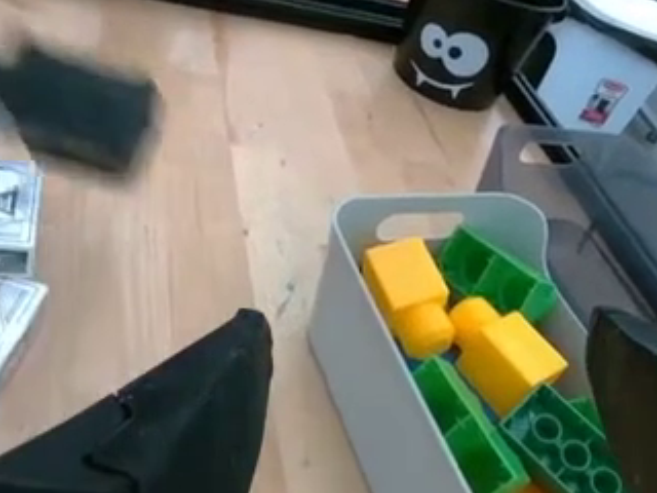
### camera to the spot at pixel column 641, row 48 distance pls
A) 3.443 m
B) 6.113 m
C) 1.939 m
C) 1.939 m

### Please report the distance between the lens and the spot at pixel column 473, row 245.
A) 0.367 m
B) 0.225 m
A) 0.367 m

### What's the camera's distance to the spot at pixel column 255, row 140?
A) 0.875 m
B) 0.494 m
B) 0.494 m

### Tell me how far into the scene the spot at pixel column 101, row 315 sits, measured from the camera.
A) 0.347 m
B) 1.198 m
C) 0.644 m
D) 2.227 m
A) 0.347 m

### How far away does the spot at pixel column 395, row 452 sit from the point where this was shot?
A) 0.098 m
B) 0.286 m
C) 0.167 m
B) 0.286 m

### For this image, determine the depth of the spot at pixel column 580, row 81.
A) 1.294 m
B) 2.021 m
B) 2.021 m

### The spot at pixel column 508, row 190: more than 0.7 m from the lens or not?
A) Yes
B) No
B) No

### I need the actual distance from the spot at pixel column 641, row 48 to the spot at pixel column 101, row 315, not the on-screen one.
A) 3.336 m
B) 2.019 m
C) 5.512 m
B) 2.019 m

